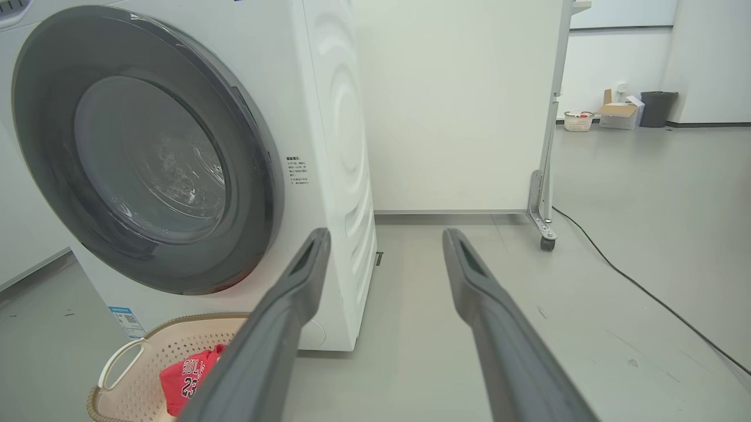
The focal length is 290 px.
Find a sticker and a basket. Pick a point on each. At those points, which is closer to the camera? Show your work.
Sticker: at (295, 164), depth: about 41.8 cm
Basket: at (129, 400), depth: about 47.0 cm
Comparison: 41.8 < 47.0
Closer to the camera: sticker
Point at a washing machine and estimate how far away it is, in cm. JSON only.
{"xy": [181, 109], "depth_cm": 41.3}
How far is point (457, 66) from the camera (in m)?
0.737
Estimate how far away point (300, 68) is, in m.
0.363
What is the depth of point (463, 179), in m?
0.856
